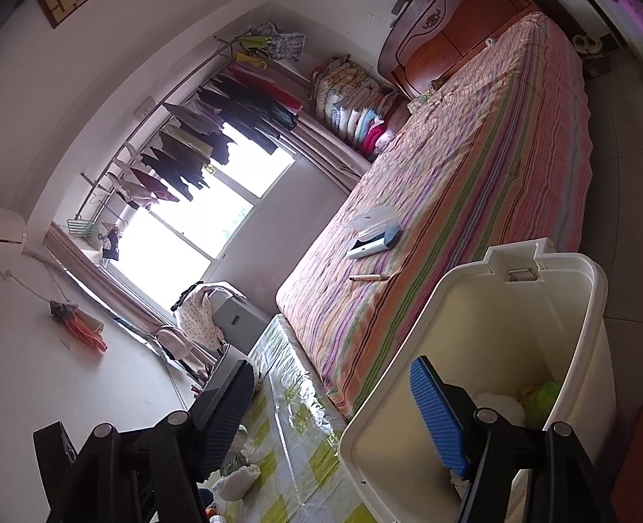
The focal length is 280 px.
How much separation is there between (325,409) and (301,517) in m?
0.149

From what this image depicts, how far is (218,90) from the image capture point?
7.458 ft

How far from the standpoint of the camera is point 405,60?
184.6 centimetres

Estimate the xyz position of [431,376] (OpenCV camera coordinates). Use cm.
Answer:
(4.1, 4.3, 9.4)

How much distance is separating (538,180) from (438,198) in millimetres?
261

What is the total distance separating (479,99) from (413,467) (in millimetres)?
819

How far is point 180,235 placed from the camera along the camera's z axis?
8.875 feet

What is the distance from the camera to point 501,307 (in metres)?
0.231

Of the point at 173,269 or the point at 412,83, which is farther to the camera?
the point at 173,269

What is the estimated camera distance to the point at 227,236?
286.3 cm

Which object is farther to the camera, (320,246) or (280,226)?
(280,226)

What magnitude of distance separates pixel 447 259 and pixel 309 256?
1.042 meters

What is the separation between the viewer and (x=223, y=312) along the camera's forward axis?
7.245 feet

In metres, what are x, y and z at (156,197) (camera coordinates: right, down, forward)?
(-1.563, -0.641, 2.299)

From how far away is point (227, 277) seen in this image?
2.777m

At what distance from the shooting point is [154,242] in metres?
2.643

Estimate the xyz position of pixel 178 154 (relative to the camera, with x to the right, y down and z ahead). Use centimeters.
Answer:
(-127.4, -98.0, 215.7)

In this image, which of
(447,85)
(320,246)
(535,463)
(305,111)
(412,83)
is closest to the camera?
(535,463)

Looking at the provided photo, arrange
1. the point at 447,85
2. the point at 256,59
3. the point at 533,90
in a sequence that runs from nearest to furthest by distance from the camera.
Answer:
1. the point at 533,90
2. the point at 447,85
3. the point at 256,59

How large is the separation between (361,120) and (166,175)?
6.096ft

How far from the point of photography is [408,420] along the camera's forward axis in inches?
8.83

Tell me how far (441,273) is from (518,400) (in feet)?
0.678

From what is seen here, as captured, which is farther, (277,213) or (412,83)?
(277,213)
